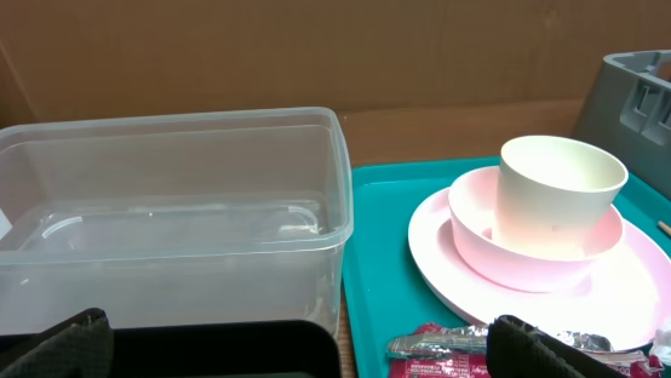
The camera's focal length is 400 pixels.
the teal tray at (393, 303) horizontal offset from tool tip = Right: 69 mm
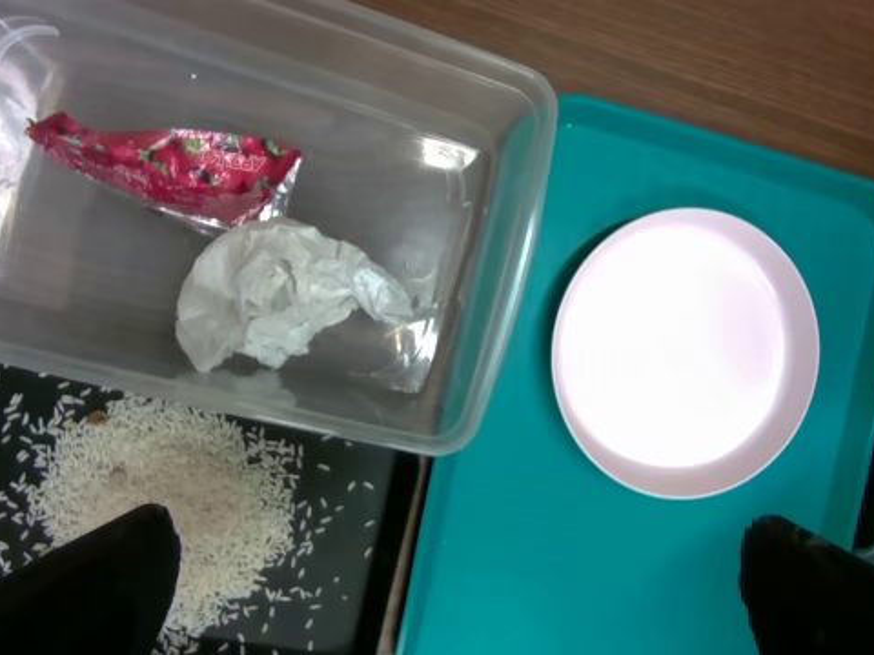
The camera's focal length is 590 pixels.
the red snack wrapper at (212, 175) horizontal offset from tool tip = Left: 139 mm
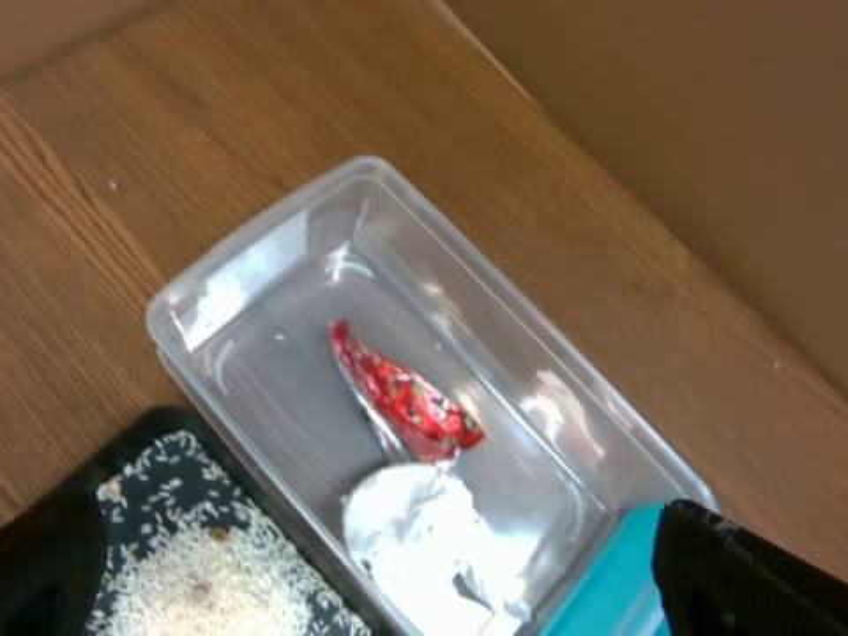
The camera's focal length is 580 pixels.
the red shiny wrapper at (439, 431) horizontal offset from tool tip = Right: 39 mm
